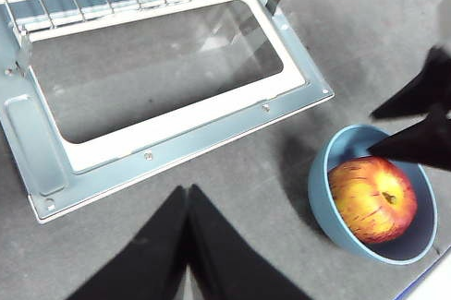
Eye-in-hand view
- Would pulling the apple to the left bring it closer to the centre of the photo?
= yes
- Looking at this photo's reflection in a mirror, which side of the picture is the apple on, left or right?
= left
